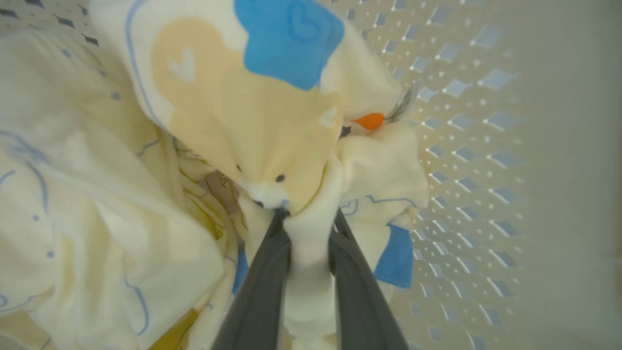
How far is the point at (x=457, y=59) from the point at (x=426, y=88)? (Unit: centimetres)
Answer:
3.6
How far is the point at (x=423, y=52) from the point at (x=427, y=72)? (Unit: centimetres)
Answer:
1.6
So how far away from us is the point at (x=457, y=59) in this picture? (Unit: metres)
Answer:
0.195
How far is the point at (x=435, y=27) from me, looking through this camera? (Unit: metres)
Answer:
0.187
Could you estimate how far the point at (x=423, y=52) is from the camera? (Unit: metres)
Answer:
0.190
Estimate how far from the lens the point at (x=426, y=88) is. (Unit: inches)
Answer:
7.8
